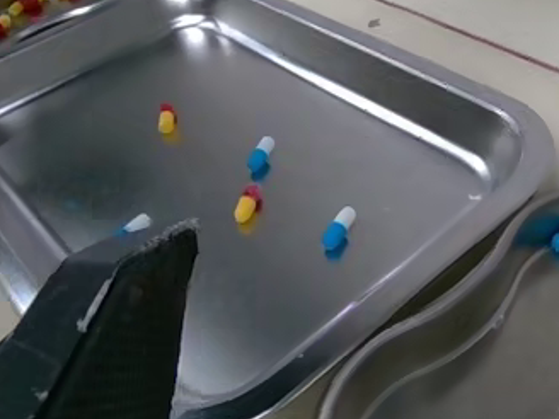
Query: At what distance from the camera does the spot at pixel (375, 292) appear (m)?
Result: Approximately 0.230 m.
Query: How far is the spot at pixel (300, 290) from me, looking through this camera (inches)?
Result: Approximately 10.3 in.
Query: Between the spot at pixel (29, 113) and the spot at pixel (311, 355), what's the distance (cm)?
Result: Approximately 26.5 cm.
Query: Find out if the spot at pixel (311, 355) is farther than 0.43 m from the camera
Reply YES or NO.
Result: NO.
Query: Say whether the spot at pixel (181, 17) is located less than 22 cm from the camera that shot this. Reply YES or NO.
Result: NO.
